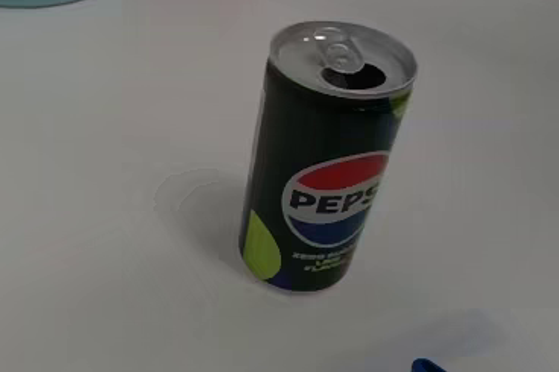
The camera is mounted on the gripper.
From the image, the width of the can is estimated at 0.049 metres.
The physical length of the can comes to roughly 0.113 metres.
The distance between the lens and the can is 0.210 metres.
